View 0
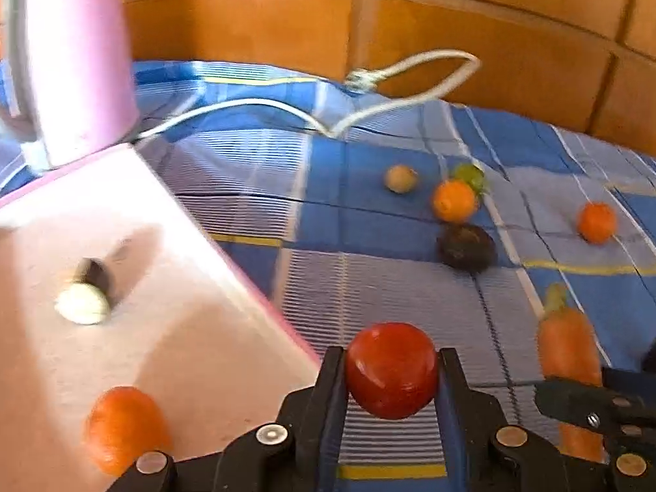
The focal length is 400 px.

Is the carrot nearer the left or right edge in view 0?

Right.

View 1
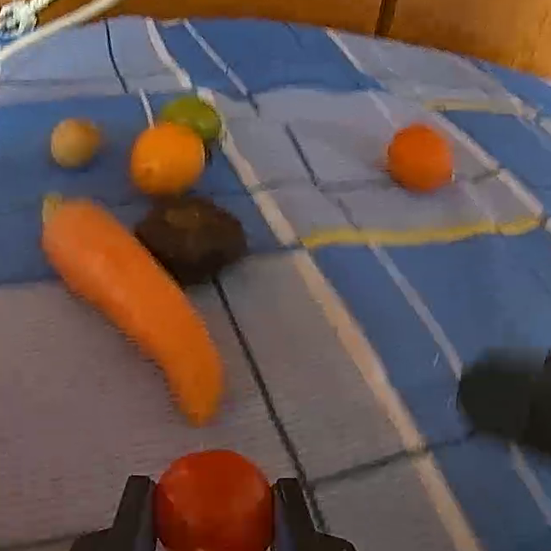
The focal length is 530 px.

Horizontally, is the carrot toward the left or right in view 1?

Left.

